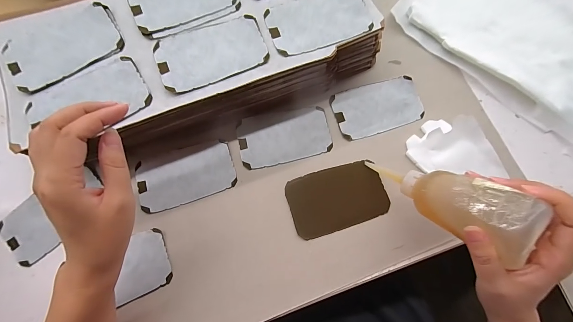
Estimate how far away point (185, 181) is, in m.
0.337
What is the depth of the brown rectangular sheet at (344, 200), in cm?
33.5
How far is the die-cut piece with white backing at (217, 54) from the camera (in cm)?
30.4
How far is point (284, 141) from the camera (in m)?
0.353
